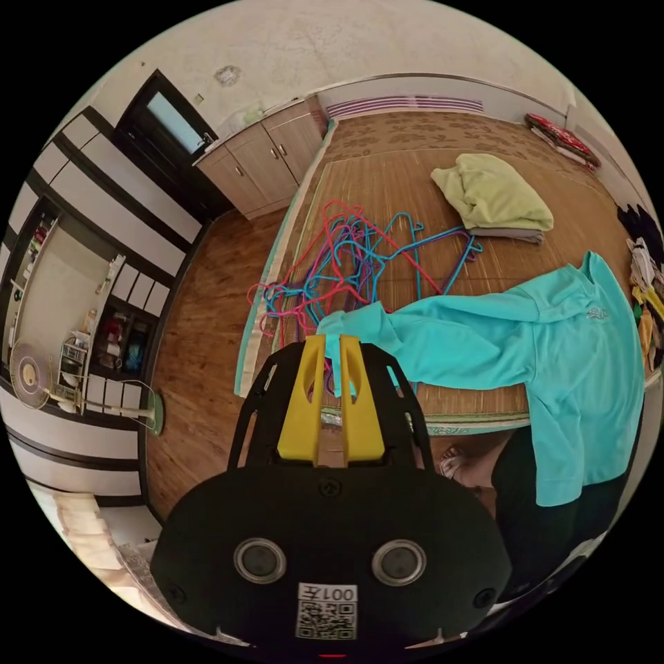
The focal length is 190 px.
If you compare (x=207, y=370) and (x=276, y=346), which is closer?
(x=276, y=346)

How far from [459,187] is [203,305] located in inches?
76.26

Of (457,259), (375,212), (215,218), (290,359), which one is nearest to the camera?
(290,359)

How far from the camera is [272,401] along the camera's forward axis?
7.9 centimetres

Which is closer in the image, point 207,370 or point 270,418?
point 270,418

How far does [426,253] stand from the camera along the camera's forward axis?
1.287 ft

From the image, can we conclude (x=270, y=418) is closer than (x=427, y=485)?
No

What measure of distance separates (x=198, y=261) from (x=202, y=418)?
1.82m

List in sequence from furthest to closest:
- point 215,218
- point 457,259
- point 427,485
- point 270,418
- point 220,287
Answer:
point 215,218 > point 220,287 > point 457,259 > point 270,418 > point 427,485

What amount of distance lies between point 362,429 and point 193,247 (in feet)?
9.86

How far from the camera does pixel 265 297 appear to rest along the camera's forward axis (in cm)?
48.9

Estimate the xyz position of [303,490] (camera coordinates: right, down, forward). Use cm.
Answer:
(-0.9, 4.4, 4.5)

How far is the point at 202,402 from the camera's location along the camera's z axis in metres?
1.19

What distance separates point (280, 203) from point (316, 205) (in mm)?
1310

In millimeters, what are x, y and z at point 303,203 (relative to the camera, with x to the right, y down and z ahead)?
(-116, -491, 617)

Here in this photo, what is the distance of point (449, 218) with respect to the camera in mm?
403

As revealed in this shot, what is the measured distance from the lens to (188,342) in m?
1.46

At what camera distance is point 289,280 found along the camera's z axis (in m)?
0.49

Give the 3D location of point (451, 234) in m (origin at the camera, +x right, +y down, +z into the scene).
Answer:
(0.280, -0.248, 0.385)

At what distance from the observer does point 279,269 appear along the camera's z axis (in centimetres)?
52.2

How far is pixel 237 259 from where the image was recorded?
5.041 feet

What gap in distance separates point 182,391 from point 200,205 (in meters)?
2.33

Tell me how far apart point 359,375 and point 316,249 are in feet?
1.56
